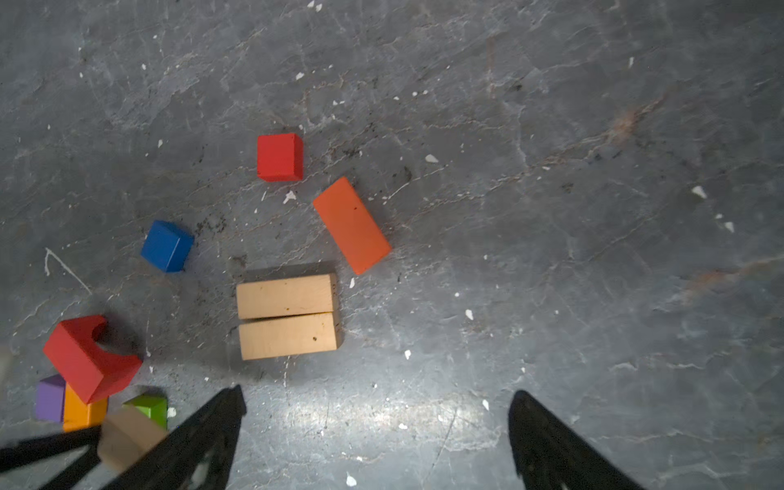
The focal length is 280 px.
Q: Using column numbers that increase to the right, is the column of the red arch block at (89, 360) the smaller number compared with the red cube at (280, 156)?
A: yes
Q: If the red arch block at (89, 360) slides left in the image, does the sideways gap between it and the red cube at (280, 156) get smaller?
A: no
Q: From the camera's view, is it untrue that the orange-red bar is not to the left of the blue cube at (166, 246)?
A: no
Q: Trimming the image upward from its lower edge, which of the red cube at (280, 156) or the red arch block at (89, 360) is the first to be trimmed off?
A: the red arch block
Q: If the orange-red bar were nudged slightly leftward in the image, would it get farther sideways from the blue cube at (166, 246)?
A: no
